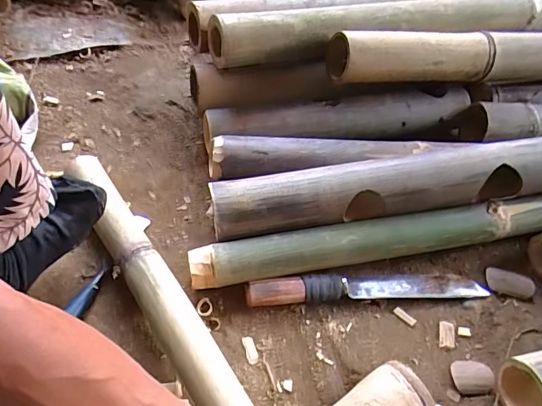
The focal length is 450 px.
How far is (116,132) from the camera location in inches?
30.28

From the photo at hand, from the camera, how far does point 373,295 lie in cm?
63.7

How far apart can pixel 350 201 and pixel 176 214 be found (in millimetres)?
265

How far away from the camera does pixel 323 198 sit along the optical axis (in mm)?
620

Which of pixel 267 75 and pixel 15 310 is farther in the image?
pixel 267 75

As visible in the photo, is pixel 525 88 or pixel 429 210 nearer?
pixel 429 210

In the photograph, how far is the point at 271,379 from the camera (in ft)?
1.82

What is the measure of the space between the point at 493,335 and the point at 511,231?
0.16 m

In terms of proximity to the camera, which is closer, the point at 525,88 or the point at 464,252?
the point at 464,252

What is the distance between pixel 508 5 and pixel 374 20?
0.976 feet

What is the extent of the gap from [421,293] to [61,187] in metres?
0.51

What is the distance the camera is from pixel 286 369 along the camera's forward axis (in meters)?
0.57

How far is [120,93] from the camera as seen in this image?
82.3cm

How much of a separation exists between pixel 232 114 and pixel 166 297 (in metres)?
0.32

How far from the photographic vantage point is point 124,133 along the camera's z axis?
77.9 cm

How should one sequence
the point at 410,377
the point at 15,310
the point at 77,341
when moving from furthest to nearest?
the point at 410,377 > the point at 77,341 > the point at 15,310

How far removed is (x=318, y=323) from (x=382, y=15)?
50.7 cm

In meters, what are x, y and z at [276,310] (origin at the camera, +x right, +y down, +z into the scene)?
(0.007, 0.147, 0.613)

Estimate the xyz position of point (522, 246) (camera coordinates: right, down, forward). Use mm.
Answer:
(395, 69, 729)

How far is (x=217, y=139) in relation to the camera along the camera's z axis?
0.66 m

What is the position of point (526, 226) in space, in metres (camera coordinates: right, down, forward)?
(0.382, 0.035, 0.693)

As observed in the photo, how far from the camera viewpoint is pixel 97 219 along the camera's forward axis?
1.823 feet

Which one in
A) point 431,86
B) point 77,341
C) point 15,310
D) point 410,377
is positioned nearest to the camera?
point 15,310
